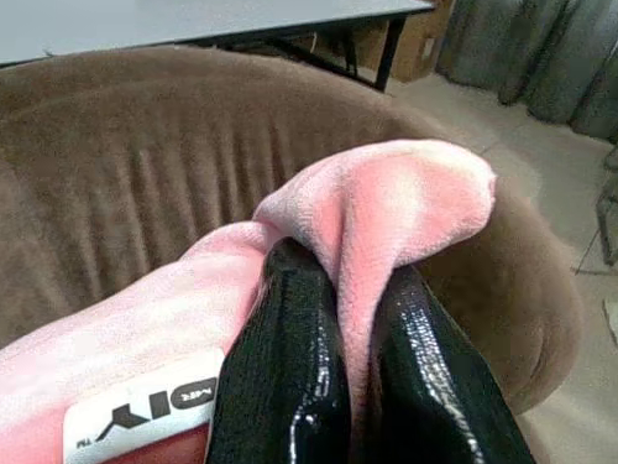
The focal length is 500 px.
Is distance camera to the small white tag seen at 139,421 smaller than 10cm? Yes
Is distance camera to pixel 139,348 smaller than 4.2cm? No
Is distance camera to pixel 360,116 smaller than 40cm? No
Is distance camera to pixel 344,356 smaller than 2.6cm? No
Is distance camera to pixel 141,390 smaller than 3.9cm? No
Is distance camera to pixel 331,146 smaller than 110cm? Yes
